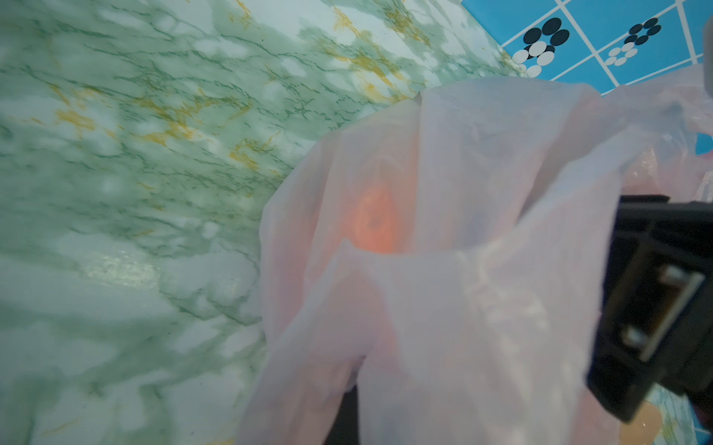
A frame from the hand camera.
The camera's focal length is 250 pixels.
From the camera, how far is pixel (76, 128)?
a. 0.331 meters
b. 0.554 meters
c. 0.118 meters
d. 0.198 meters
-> c. 0.118 meters
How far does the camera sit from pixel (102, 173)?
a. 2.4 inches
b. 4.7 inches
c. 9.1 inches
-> b. 4.7 inches
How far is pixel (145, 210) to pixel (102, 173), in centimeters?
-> 2.3 centimeters
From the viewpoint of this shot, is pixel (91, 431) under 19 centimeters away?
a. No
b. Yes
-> b. Yes
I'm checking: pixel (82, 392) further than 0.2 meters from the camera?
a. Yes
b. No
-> b. No
